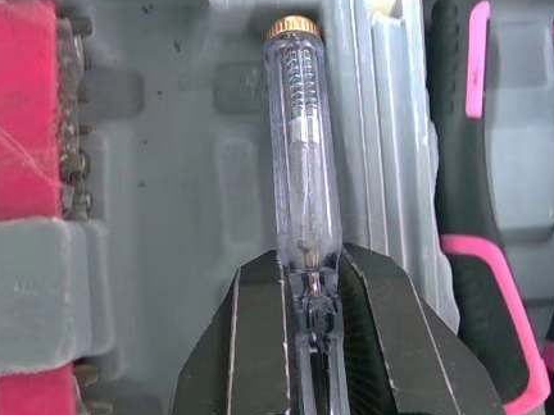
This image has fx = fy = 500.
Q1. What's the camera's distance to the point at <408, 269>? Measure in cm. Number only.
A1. 10.9

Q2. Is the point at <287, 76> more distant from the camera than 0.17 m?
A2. no

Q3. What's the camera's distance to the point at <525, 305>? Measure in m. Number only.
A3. 0.124

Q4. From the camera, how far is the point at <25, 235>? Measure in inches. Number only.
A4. 3.9

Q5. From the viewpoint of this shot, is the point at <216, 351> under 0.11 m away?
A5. yes

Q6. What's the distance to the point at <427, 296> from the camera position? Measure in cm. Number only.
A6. 11.0

